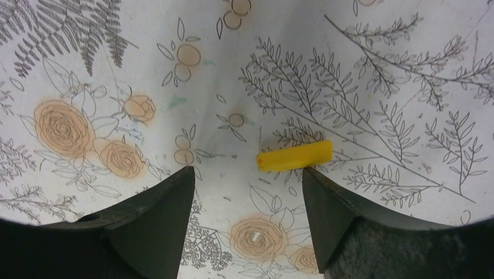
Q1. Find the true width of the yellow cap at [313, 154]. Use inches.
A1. 0.5 inches

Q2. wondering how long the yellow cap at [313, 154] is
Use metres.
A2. 0.042 metres

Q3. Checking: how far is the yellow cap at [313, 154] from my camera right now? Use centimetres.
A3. 14.0 centimetres

